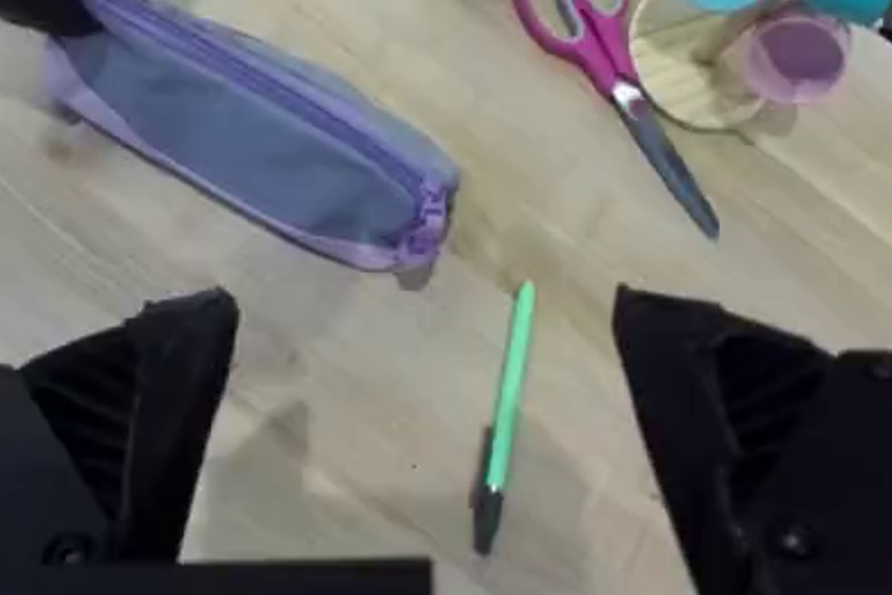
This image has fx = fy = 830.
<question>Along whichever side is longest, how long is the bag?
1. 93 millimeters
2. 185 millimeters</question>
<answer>2</answer>
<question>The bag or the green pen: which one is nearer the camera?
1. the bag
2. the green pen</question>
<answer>1</answer>
